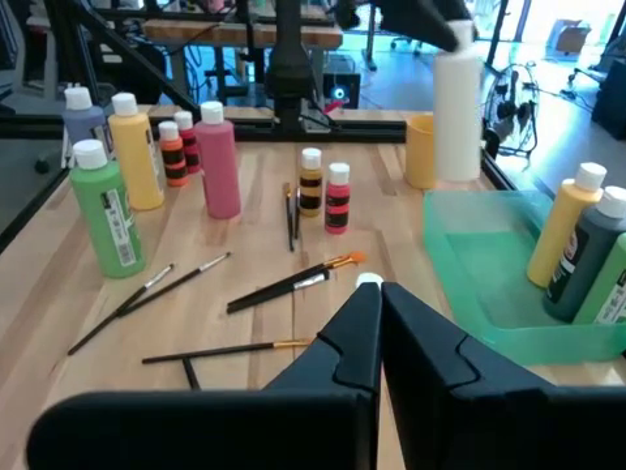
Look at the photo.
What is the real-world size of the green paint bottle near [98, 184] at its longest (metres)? around 0.165 meters
